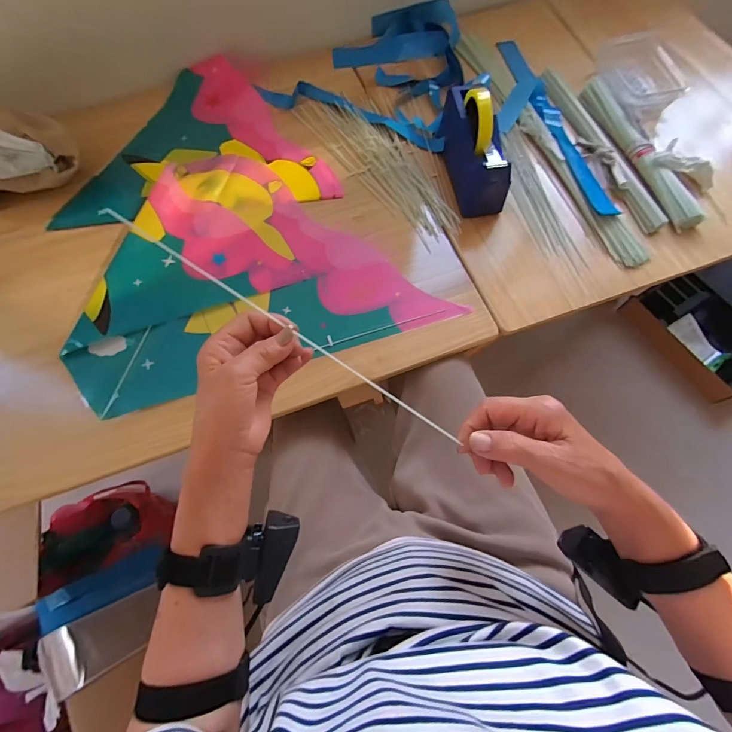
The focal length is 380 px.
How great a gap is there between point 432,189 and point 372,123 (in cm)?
19.5

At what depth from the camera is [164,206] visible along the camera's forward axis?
0.654m

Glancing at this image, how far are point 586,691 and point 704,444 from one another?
3.778ft

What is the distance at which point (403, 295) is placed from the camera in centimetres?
59.0

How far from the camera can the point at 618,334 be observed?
1131 millimetres

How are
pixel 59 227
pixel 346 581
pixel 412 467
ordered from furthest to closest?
pixel 59 227 > pixel 412 467 > pixel 346 581

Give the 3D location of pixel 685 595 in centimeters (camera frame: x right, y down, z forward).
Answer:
(24.2, 17.4, 28.5)

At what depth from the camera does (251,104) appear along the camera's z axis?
2.504ft

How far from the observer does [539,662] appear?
0.240 meters

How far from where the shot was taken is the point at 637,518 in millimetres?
267

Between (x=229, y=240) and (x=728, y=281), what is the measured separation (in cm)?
159.2

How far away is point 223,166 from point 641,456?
136.7 centimetres

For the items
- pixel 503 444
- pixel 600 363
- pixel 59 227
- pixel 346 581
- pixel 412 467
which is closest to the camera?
pixel 503 444

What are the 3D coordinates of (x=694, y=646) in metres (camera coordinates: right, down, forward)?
(0.247, 0.211, 0.282)

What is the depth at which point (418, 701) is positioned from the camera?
21.7cm

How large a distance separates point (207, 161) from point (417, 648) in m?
0.803

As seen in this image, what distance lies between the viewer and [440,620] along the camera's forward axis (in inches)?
11.80

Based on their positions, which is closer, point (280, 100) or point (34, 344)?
point (34, 344)

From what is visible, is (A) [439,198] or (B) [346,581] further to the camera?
(A) [439,198]

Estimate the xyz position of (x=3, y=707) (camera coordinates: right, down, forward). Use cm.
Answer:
(-57.3, 54.0, 59.3)

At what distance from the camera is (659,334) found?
1.055 metres

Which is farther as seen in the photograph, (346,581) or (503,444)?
(346,581)

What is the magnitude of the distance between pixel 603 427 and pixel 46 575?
1.501 meters
